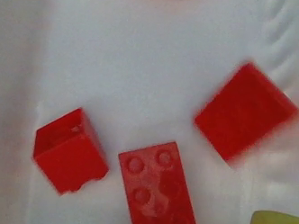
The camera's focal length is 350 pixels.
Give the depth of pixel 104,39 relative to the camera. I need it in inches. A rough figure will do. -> 9 inches
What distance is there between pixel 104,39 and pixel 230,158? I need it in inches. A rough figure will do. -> 4 inches
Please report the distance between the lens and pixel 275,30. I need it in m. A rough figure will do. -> 0.20 meters
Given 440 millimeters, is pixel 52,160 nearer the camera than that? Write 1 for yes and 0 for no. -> 1
